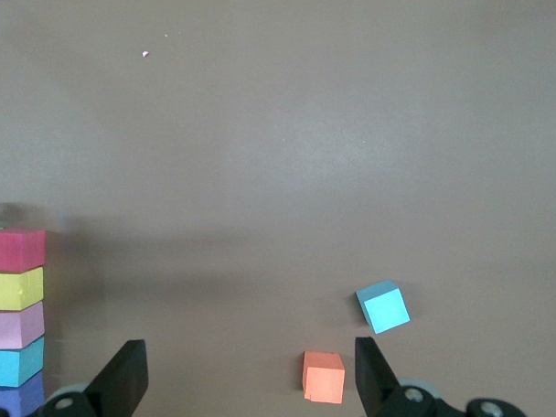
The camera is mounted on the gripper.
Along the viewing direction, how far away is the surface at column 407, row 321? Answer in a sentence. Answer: The surface at column 407, row 321 sits 62.9 cm from the camera.
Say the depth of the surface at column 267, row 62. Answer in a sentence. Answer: Relative to the camera, the surface at column 267, row 62 sits at a depth of 59.3 cm.
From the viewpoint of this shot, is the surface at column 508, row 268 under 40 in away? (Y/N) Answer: Y.
